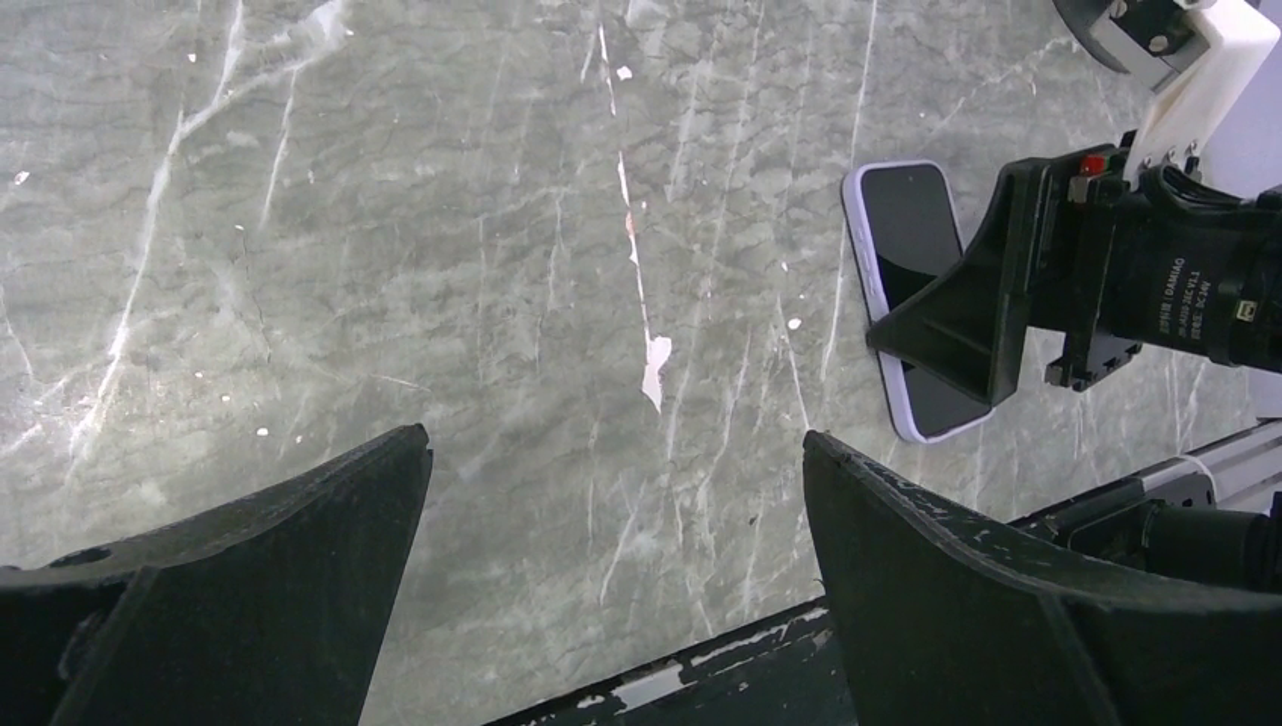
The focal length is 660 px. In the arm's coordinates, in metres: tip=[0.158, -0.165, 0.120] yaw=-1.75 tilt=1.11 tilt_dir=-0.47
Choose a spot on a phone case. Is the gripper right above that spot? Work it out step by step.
Phone case: at (851, 188)
Spot straight below the gripper: (474, 450)
Offset right in the picture ≈ 0.191 m
Offset up in the picture ≈ 0.142 m
Picture right, in the arm's axes = (cos(yaw), sin(yaw)) = (cos(-1.75), sin(-1.75)) = (-0.178, -0.984)
Picture up, in the arm's axes = (-sin(yaw), cos(yaw)) = (0.984, -0.178)
Move = offset right × picture right + offset up × picture up = 0.191 × (-0.178, -0.984) + 0.142 × (0.984, -0.178) = (0.106, -0.213) m
Target = tip + move = (0.158, -0.165) + (0.106, -0.213) = (0.264, -0.378) m
Distance to move = √(0.106² + (-0.213)²) = 0.238 m
Lined up (within 0.02 m)? 0.238 ≥ 0.02, so no
